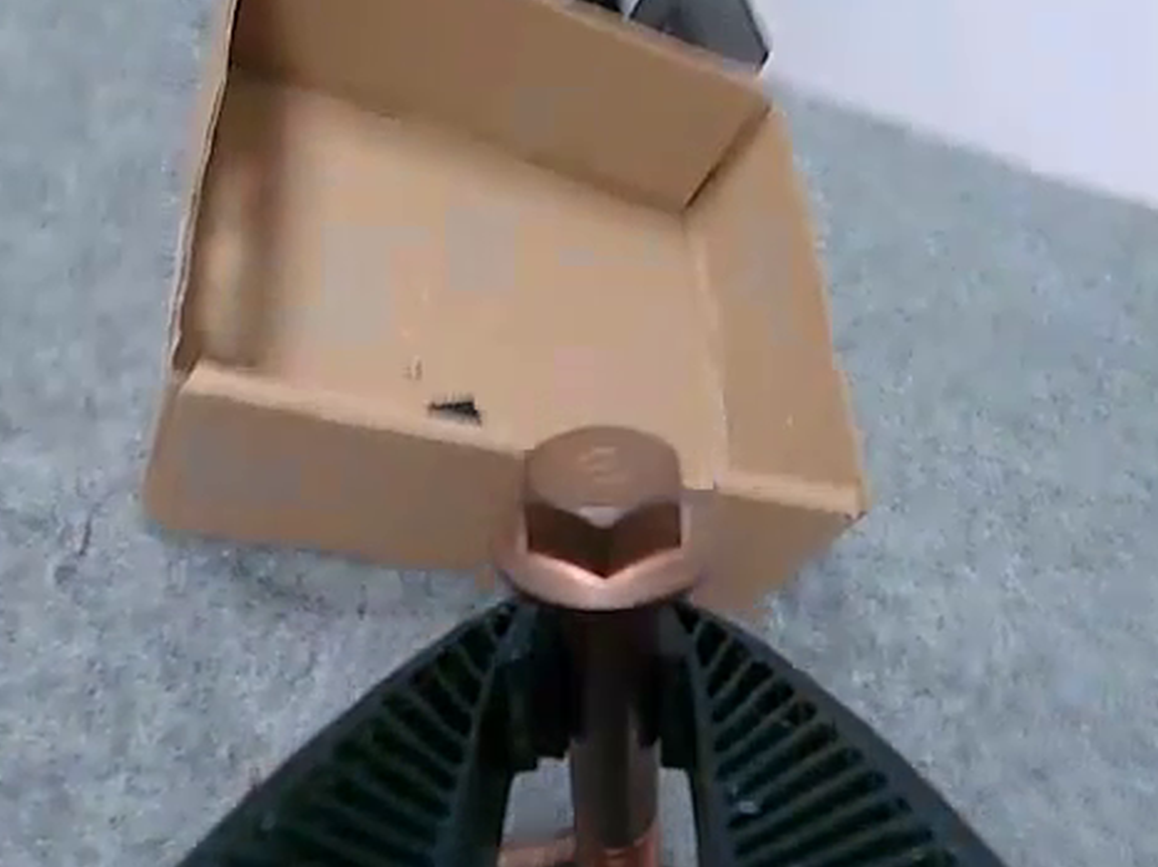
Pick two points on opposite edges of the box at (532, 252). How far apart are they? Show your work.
Actual size: about 20.2 cm
Edge pixels: (193, 203), (823, 295)
Size in pixels = sqrt((823 - 193)^2 + (295 - 203)^2) = 637 px
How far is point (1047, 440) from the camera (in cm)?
48.8
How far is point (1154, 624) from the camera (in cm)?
44.6
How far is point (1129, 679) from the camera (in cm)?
42.3
